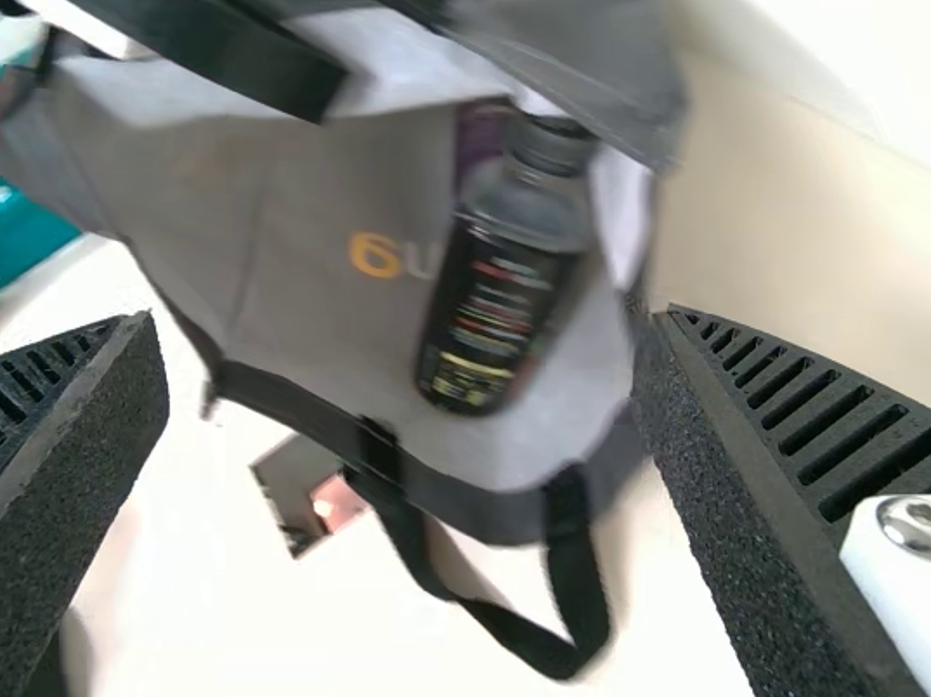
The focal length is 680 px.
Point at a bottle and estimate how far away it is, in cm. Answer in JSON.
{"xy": [522, 233], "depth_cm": 30.2}
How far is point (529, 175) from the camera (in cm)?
29.8
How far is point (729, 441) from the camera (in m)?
0.079
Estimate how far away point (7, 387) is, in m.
0.089
